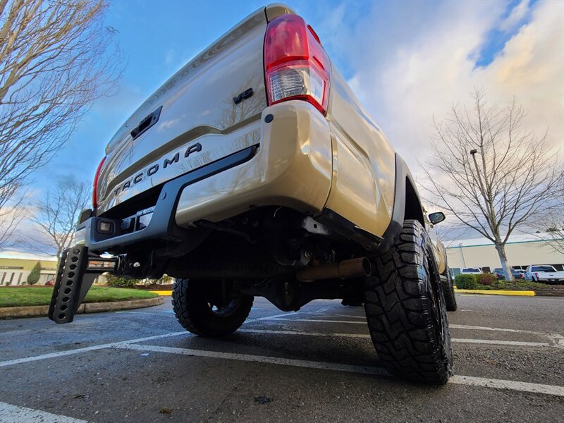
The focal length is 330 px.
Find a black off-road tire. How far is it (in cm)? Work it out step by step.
Location: (409, 310)
Opposite edges: (404, 223), (419, 381)
Size in the image = sqrt((419 - 404)^2 + (381 - 223)^2) = 159 px
True size: about 79.1 cm
Distance = focal length * true size / size in the image = 330 * 79.1 / 159 = 164.2 cm
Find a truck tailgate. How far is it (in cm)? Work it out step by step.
Location: (191, 117)
Opposite edges: (96, 210), (266, 27)
Size in the image = sqrt((266 - 96)^2 + (210 - 27)^2) = 250 px
True size: about 120.8 cm
Distance = focal length * true size / size in the image = 330 * 120.8 / 250 = 159.5 cm
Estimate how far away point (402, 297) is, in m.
1.634
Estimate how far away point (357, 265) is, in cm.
157.7
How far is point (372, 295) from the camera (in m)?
1.739
